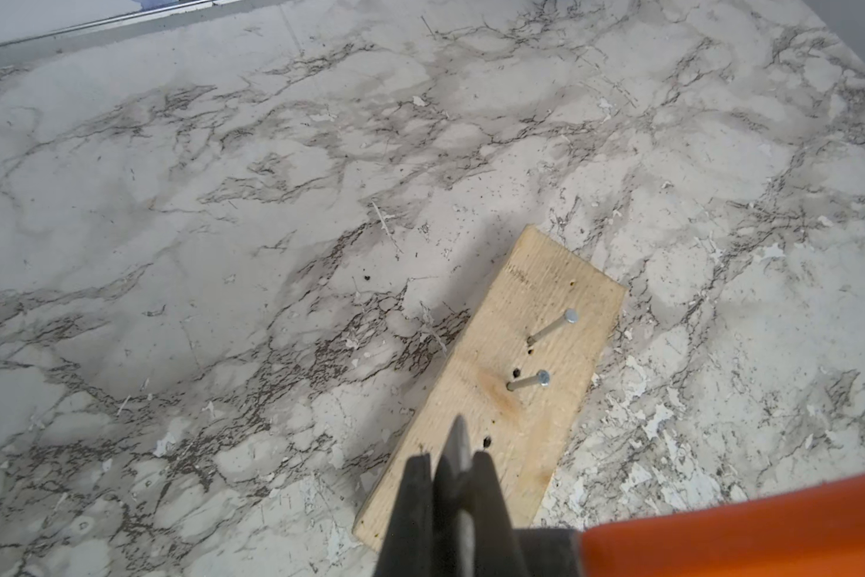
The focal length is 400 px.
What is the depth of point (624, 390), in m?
0.285
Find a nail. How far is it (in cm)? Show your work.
Location: (566, 318)
Edge pixels: (529, 345), (576, 312)
Apparent size = √((576 − 529)² + (345 − 312)²) = 57 px
True size ≈ 3.4 cm
Depth = focal length × true size ÷ apparent size = 400 × 3.4 ÷ 57 = 23.9 cm
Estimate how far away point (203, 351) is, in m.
0.254
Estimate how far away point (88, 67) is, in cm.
31.4
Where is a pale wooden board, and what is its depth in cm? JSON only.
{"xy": [543, 281], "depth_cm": 26.3}
